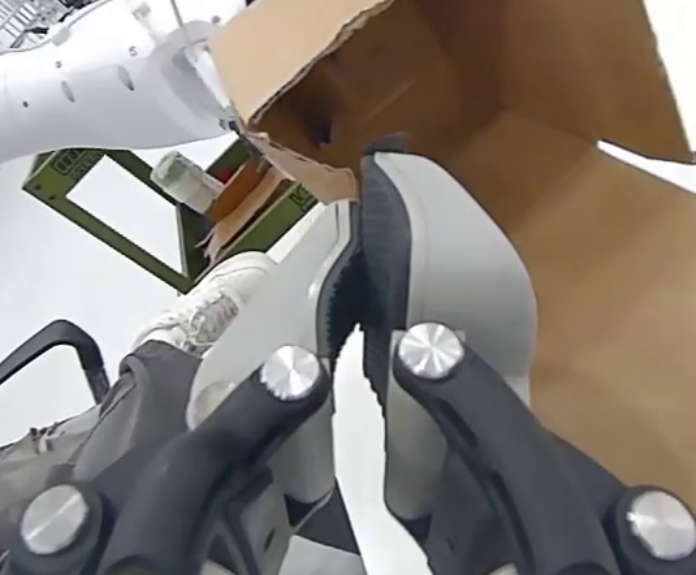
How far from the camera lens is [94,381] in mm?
970

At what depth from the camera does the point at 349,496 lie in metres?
0.478

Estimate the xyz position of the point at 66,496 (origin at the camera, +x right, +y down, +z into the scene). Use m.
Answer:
(-0.034, 0.024, 0.079)

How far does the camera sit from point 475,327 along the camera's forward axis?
0.098 m

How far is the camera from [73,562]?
0.073 meters

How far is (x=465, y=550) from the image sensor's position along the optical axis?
0.085 metres

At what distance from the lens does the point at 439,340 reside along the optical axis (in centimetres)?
8.8

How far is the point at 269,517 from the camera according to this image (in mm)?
88

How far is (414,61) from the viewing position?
0.705 feet

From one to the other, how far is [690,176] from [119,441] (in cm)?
54.9

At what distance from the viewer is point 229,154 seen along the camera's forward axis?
4.037 ft

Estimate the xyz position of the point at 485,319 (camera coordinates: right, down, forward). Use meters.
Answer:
(0.021, 0.005, 0.098)

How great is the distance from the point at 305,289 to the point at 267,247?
0.936 m

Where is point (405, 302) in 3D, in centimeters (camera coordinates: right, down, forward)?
(0.8, 0.2, 9.9)

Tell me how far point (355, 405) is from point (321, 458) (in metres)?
0.428

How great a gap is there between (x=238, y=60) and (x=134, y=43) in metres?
0.244

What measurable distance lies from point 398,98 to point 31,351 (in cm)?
86.4
